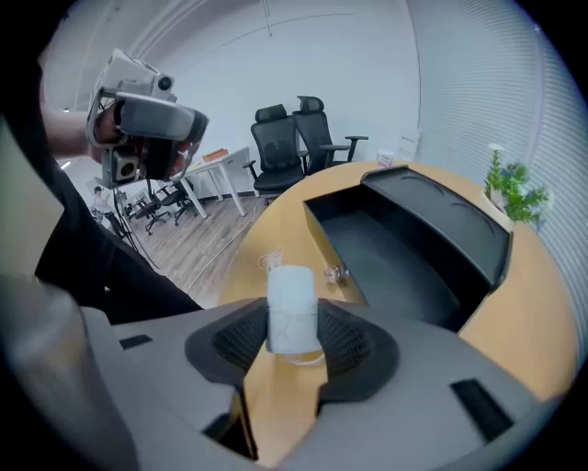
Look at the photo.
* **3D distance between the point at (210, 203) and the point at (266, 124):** 1632 millimeters
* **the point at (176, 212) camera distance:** 2041 millimeters
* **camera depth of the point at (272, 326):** 100 millimeters
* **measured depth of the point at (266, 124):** 1274 millimeters
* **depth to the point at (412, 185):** 194 millimeters
